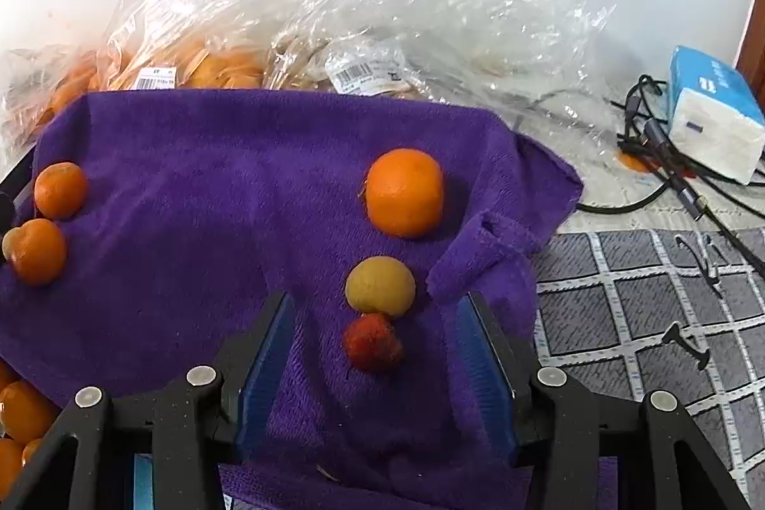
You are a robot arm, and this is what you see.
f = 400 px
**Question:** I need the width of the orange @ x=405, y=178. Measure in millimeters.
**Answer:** 36 millimeters

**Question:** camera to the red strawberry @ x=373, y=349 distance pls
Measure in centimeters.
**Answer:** 13.3 centimeters

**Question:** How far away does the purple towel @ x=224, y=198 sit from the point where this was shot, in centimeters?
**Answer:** 21.4 centimeters

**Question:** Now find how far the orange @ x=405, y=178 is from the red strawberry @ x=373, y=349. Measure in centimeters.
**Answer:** 7.5 centimeters

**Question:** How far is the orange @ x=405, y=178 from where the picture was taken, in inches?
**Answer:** 6.8 inches

